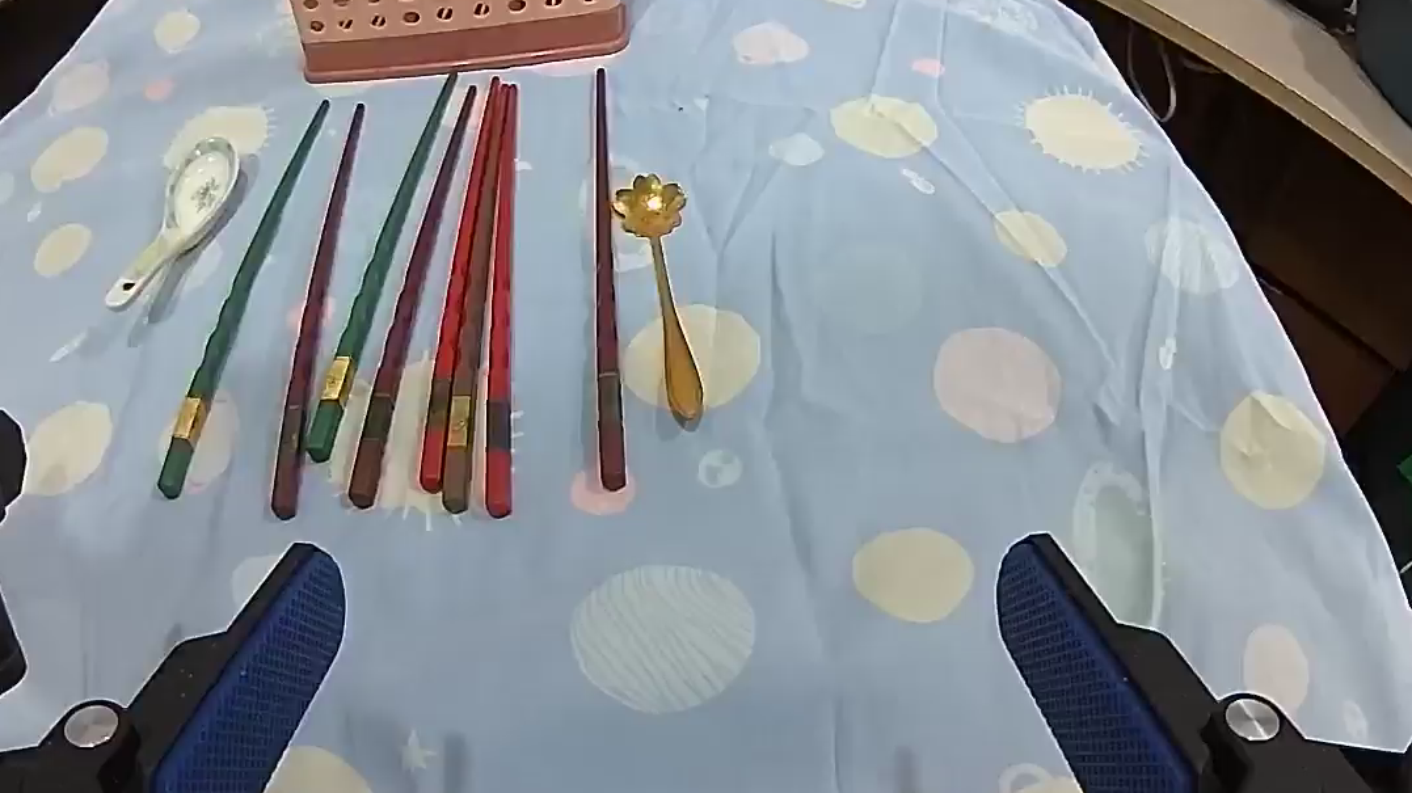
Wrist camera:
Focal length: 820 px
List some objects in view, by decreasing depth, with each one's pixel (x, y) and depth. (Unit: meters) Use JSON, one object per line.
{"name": "white ceramic spoon", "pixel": [199, 192], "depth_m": 0.337}
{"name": "gold spoon", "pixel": [650, 207], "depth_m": 0.323}
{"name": "red chopstick", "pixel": [498, 400], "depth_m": 0.257}
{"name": "red chopstick", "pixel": [610, 427], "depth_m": 0.253}
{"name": "green chopstick", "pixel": [325, 421], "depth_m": 0.250}
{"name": "red chopstick", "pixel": [460, 426], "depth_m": 0.249}
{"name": "green chopstick", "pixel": [189, 425], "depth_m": 0.246}
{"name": "red chopstick", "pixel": [367, 462], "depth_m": 0.239}
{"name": "red chopstick", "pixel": [286, 484], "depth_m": 0.232}

